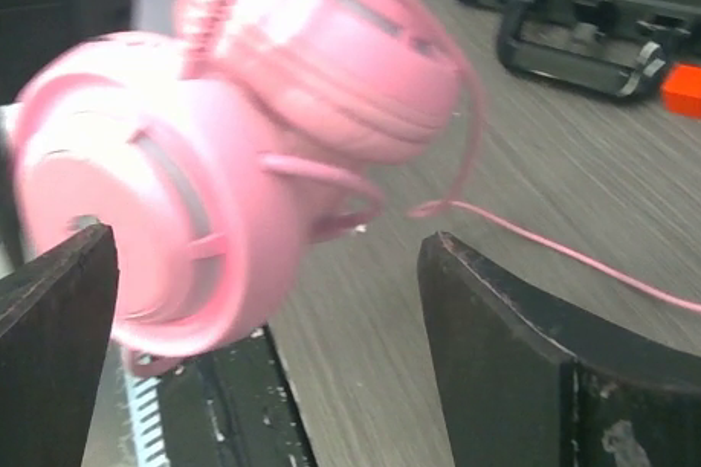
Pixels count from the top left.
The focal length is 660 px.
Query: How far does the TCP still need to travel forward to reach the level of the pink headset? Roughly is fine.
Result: around 32 millimeters
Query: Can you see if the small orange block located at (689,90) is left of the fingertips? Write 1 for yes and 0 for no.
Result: 0
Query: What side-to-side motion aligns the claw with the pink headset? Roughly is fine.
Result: 17 millimeters left
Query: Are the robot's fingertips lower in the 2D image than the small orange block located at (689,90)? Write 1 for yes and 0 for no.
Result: 1
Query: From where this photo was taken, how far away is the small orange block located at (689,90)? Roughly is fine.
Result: around 442 millimeters
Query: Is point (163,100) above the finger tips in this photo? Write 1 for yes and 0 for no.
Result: 1
